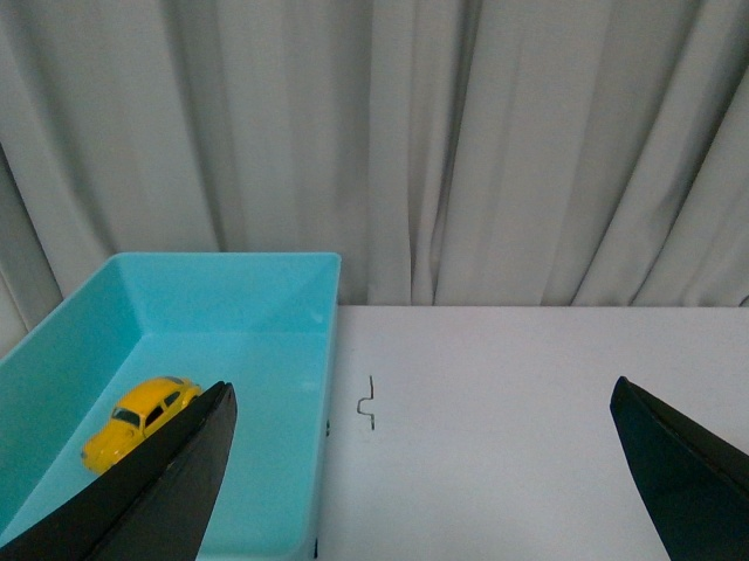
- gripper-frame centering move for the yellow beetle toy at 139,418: 0.190 m to the left and 0.199 m down
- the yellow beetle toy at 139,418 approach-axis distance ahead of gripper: 0.183 m
